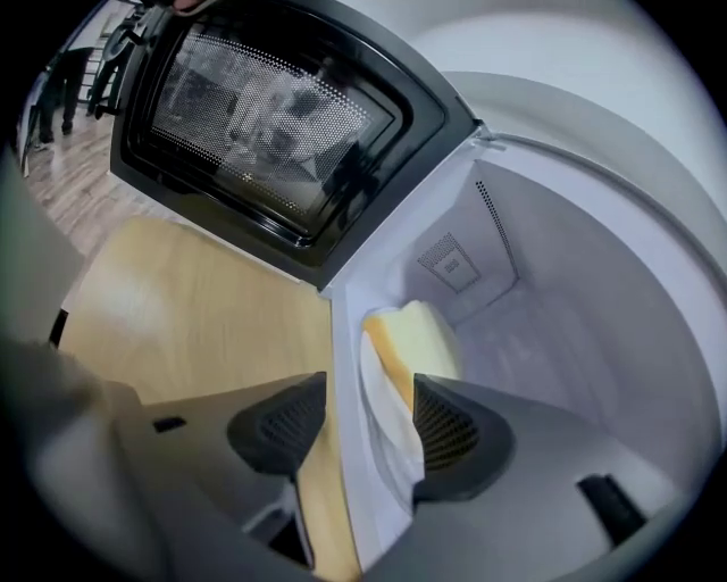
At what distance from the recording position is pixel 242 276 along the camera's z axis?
161 mm

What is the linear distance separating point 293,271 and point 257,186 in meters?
0.10

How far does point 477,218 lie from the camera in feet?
0.52

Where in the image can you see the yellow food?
[415, 335]

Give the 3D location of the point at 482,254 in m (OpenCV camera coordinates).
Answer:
(0.163, -0.052, 0.216)

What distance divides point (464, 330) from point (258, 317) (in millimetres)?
336

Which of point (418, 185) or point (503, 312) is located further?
point (503, 312)

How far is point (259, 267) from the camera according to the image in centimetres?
17.9

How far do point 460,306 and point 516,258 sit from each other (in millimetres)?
139

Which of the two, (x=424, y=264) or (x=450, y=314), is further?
(x=450, y=314)

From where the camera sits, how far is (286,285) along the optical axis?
193 mm

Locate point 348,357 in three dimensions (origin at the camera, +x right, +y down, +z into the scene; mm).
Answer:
(-18, 63, 156)

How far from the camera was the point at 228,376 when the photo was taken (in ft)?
0.35

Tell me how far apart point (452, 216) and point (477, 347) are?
23.9 centimetres

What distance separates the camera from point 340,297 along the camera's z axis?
0.655 feet

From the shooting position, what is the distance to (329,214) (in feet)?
0.52

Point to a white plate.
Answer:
(385, 426)

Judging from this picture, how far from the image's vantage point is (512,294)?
0.818 ft

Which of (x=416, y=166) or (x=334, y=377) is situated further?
(x=334, y=377)
